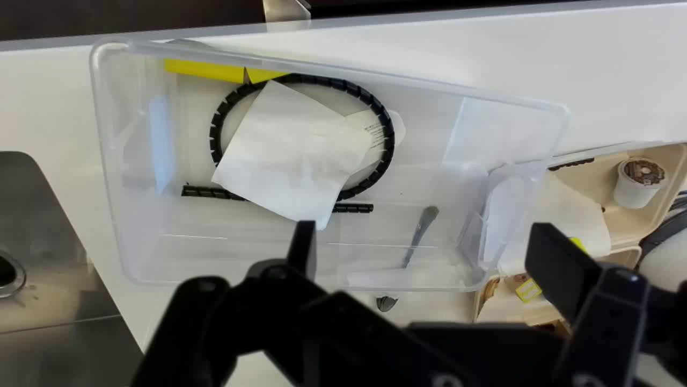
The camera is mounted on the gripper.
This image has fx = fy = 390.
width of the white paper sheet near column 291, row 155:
12 cm.
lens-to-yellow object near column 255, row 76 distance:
35 cm.
